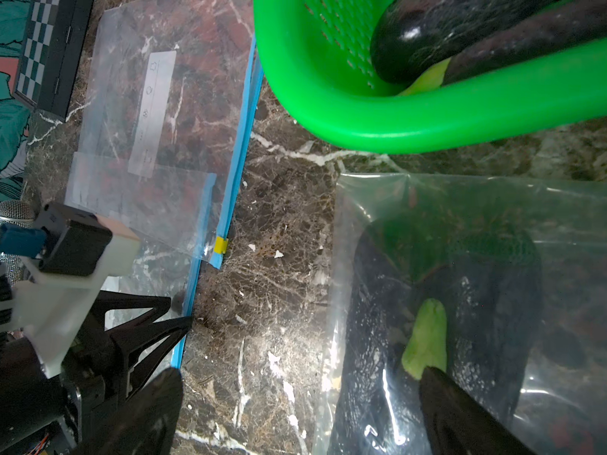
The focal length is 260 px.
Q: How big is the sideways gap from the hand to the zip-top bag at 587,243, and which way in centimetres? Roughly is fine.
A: right: 14
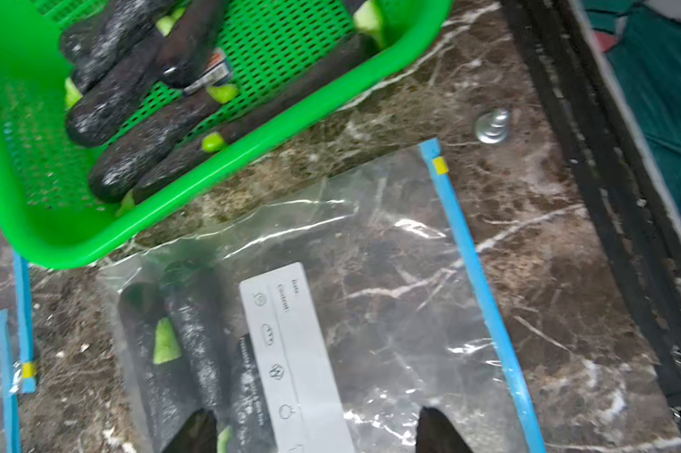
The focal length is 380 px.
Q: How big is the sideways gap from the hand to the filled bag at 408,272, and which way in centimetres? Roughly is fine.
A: right: 8
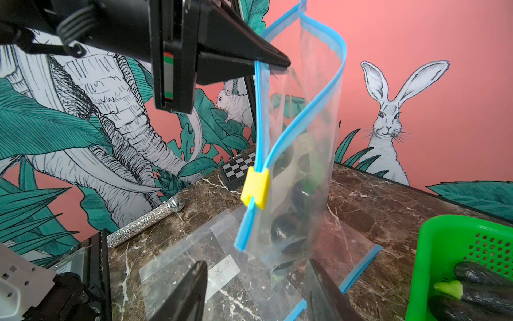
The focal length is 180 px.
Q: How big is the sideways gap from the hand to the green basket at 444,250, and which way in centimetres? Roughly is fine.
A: right: 32
